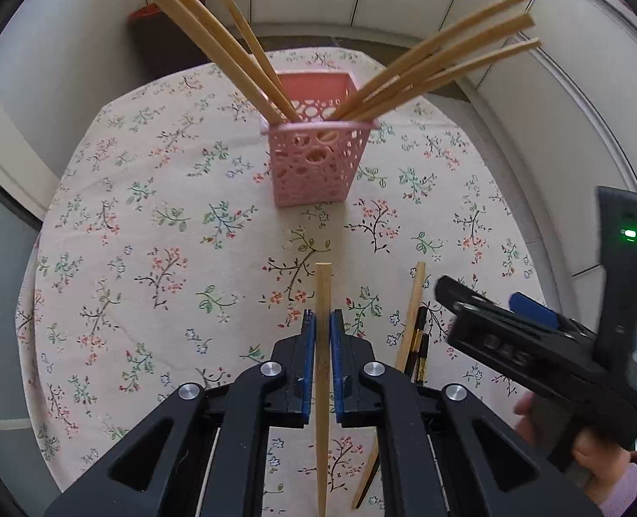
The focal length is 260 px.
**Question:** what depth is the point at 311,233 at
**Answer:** 0.233 m.

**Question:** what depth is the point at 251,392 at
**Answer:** 0.068 m.

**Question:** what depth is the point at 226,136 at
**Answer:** 0.259 m.

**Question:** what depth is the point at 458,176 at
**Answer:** 0.281 m.

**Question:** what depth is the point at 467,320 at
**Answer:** 0.110 m.

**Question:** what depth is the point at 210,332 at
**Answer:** 0.194 m.

